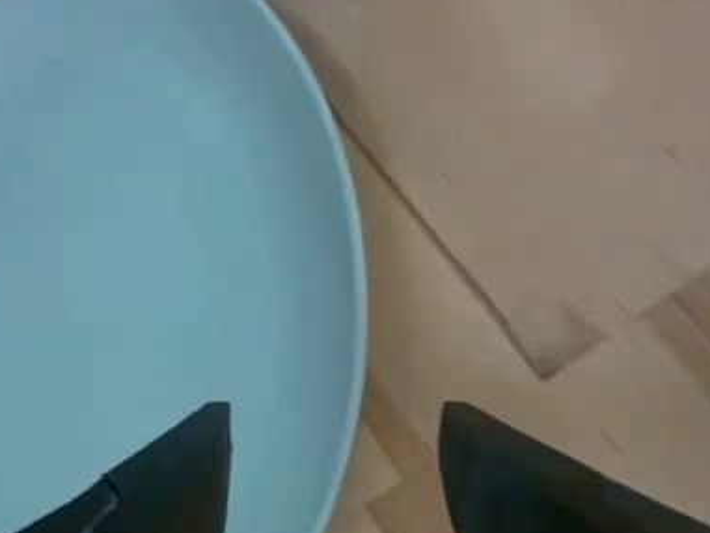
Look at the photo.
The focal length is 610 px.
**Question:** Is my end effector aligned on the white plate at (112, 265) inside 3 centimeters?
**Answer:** no

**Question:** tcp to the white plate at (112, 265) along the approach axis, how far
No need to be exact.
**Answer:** 11 centimeters

